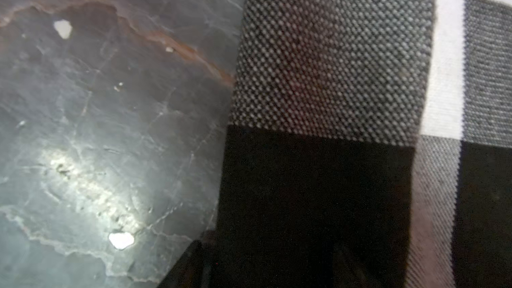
How far are the gripper fingertips from the fabric near (471, 221)?

Approx. 10.3 centimetres

